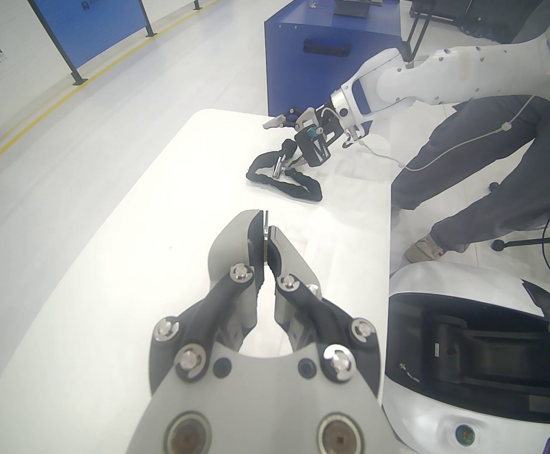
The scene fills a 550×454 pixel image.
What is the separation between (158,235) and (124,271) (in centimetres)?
9.1

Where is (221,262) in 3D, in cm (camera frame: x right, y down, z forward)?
(-2.3, 1.8, 10.7)

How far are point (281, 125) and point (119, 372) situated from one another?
53.4 centimetres

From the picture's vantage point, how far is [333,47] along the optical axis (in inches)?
22.58

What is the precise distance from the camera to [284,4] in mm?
3419

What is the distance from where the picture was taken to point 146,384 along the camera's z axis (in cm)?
29.3

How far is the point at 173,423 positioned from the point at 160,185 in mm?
531

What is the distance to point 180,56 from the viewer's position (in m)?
2.467

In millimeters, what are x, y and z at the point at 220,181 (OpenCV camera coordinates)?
(-113, -110, 498)

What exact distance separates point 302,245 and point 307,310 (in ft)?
1.071

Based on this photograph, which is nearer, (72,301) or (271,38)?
(72,301)

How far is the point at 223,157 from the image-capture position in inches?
21.34

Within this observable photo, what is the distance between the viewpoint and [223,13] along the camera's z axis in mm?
3384

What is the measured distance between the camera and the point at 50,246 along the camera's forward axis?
118.1cm

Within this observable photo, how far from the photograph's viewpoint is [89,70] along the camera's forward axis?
2.369 metres

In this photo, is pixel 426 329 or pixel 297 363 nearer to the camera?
pixel 297 363

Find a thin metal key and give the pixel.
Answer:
(267, 214)

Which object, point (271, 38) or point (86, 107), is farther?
point (86, 107)
